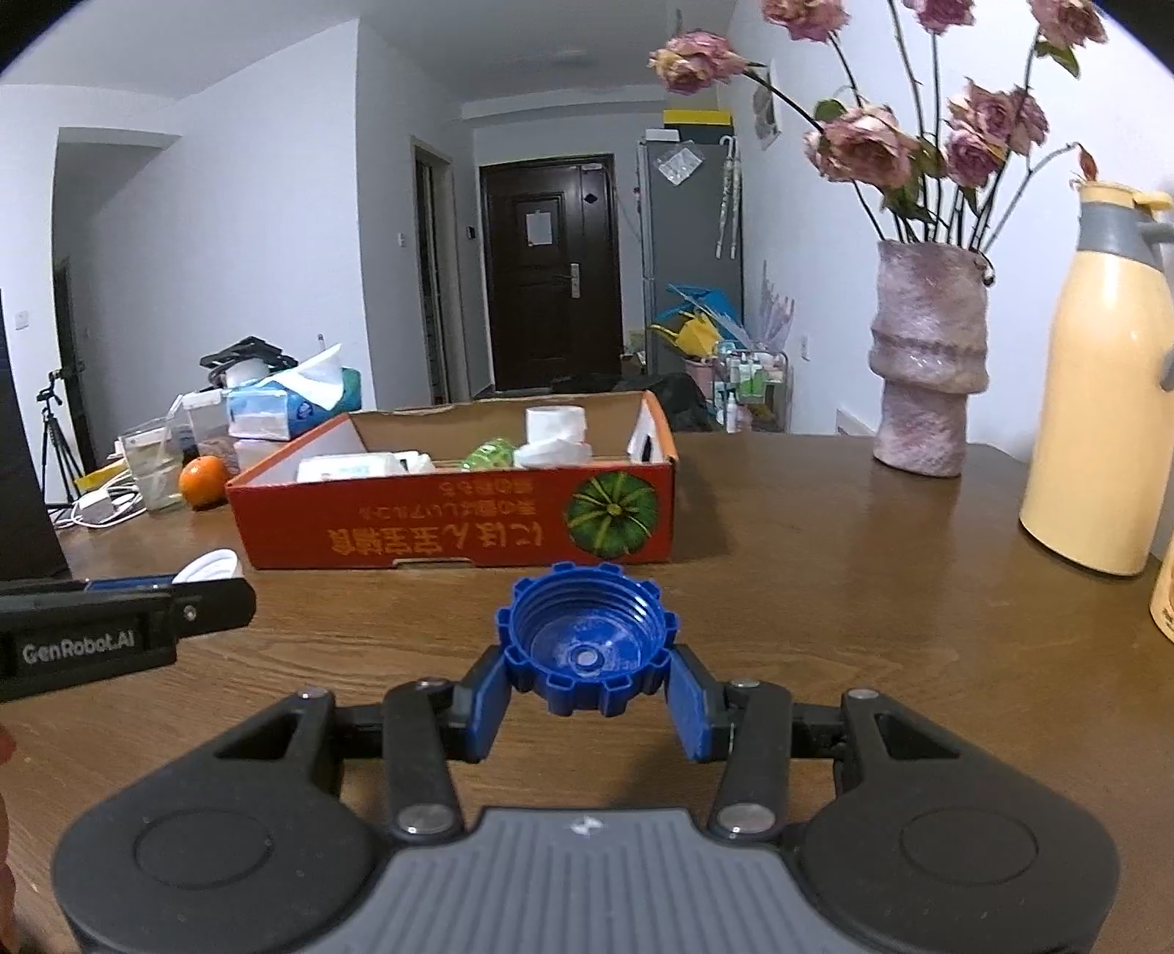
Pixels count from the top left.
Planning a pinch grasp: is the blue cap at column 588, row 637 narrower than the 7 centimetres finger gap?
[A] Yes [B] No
A
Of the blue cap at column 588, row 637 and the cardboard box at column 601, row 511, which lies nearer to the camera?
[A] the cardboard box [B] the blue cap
B
